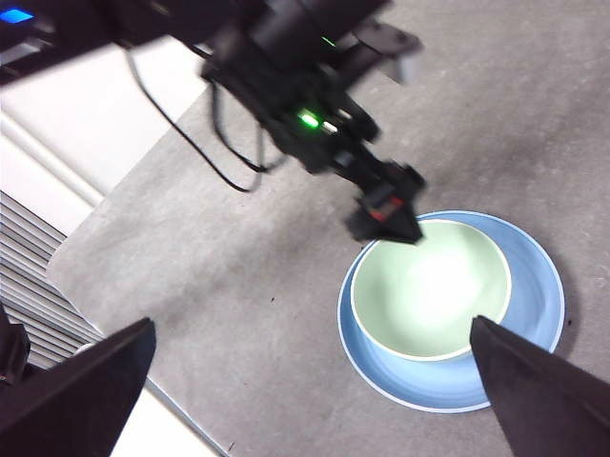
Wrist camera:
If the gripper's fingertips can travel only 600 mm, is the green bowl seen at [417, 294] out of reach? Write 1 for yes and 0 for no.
0
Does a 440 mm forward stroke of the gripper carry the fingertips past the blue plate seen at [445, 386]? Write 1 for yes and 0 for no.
1
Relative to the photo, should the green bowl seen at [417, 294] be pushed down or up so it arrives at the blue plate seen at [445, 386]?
down
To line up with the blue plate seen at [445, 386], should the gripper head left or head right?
right
